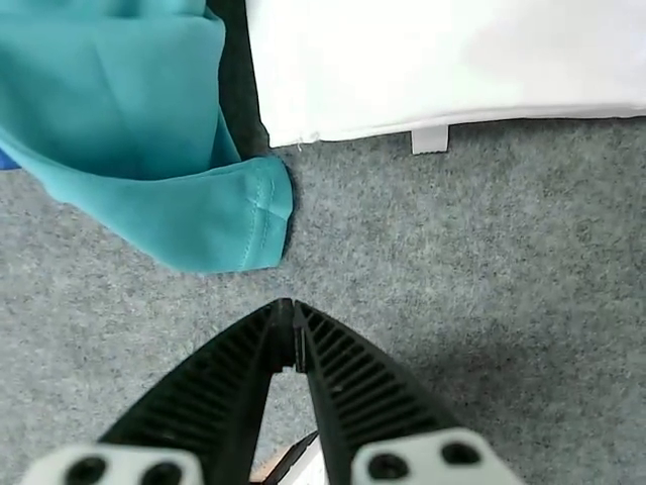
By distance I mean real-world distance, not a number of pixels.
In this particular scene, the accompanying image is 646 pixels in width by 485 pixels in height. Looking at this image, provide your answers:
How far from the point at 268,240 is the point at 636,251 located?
15.9 cm

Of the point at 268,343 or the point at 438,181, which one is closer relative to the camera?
the point at 268,343

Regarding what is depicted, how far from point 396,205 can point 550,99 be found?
0.07 meters

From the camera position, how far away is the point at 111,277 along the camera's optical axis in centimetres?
21.1

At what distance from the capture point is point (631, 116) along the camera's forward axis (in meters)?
0.18

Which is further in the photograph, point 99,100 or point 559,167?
point 559,167

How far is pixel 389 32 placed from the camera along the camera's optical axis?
16.9cm

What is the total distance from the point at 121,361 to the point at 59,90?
143 millimetres

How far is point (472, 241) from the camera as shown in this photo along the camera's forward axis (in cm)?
20.0

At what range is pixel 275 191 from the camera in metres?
0.18

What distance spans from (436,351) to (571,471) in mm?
101

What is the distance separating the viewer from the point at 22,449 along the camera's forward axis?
9.61 inches

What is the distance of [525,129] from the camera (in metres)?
0.19

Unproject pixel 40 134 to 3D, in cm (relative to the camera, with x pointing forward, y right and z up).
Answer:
(12.5, -7.3, 2.8)

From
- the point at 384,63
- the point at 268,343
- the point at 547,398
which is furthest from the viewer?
the point at 547,398

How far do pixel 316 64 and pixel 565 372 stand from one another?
181mm

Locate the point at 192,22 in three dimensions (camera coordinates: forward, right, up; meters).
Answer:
(0.141, -0.036, 0.065)

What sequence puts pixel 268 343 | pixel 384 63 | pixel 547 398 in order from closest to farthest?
1. pixel 268 343
2. pixel 384 63
3. pixel 547 398

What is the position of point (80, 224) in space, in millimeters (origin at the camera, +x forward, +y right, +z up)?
(204, -102, 5)

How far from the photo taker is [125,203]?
0.440 feet

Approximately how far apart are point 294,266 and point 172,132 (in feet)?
0.27

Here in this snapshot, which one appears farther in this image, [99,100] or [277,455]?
[277,455]

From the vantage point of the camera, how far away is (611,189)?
0.630 ft
